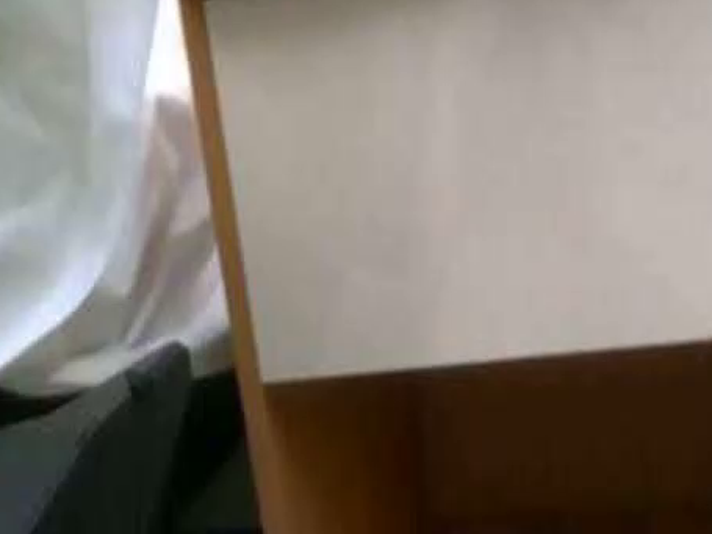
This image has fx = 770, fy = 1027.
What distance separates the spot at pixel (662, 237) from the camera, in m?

Somewhere near 0.33 metres.

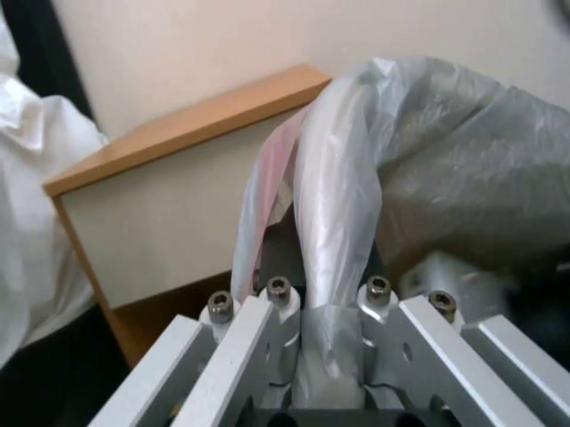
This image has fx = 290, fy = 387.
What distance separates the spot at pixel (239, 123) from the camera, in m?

Somewhere near 0.36 metres.

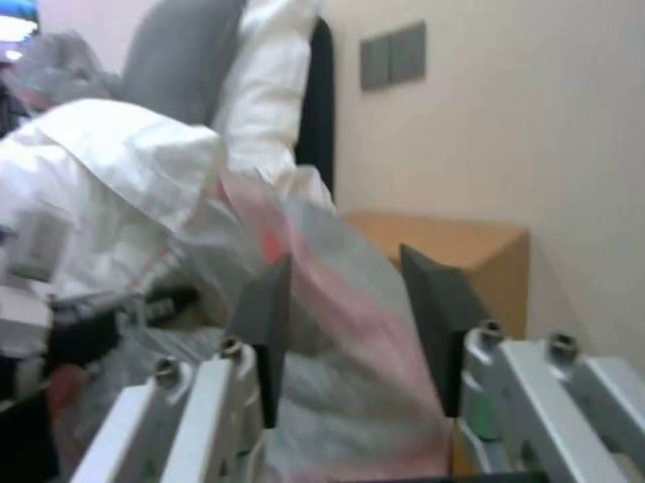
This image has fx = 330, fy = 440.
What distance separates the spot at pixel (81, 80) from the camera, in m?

Somewhere near 0.63 metres.

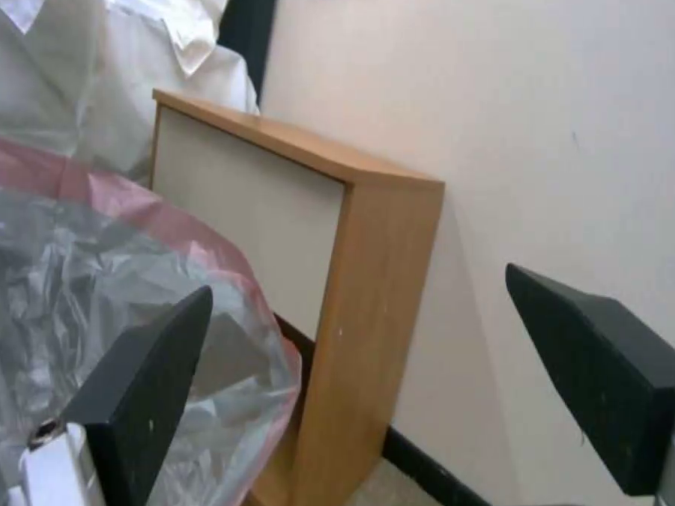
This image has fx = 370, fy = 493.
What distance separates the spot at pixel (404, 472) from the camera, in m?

Somewhere near 0.76 metres.

